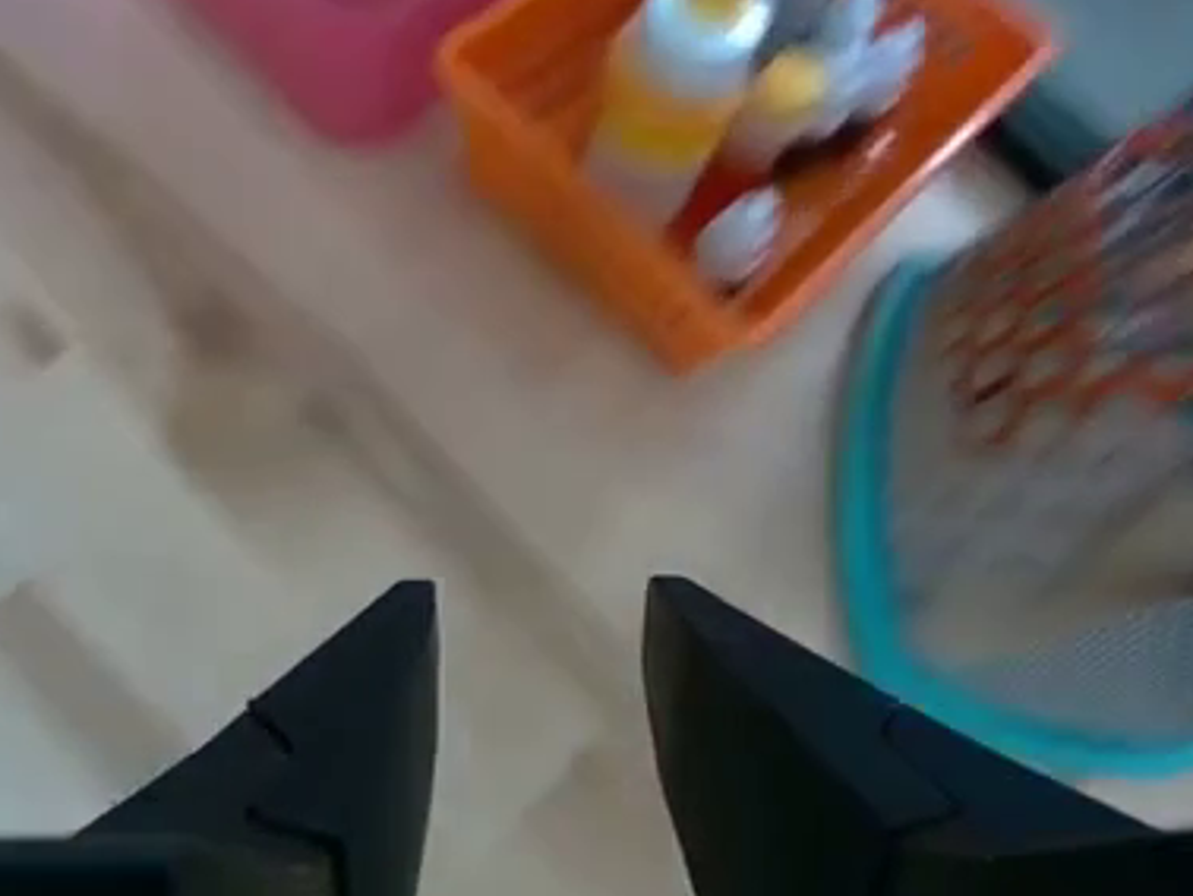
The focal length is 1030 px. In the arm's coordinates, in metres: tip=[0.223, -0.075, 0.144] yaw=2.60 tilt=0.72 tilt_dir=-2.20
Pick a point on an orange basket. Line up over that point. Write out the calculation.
Orange basket: pixel (522, 55)
Spot straight below the gripper: (456, 758)
Error right in the picture ~ 0.015 m
Error up in the picture ~ 0.186 m
Picture right, in the arm's axes = (cos(yaw), sin(yaw)) = (cos(2.60), sin(2.60)) = (-0.857, 0.516)
Picture up, in the arm's axes = (-sin(yaw), cos(yaw)) = (-0.516, -0.857)
Move = error right * picture right + error up * picture up = 0.015 * (-0.857, 0.516) + 0.186 * (-0.516, -0.857) = (-0.109, -0.152) m
New position = tip + move = (0.223, -0.075) + (-0.109, -0.152) = (0.114, -0.227) m
Distance to move = sqrt((-0.109)**2 + (-0.152)**2) = 0.187 m
Lined up to begin with (within 0.02 m)? 0.187 >= 0.02, so no
